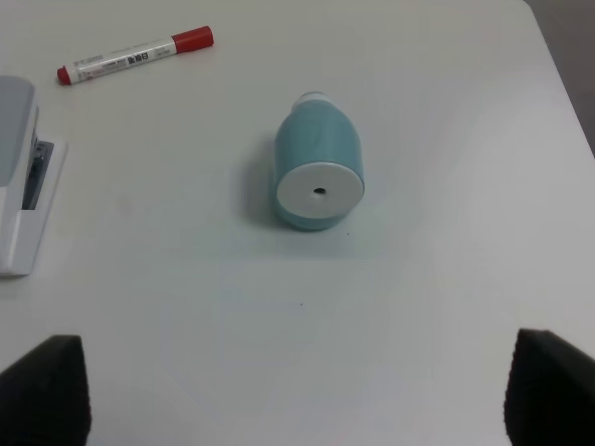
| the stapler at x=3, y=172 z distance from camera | 15.8 inches |
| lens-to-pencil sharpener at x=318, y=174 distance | 15.8 inches |
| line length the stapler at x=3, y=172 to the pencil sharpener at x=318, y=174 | 8.1 inches |
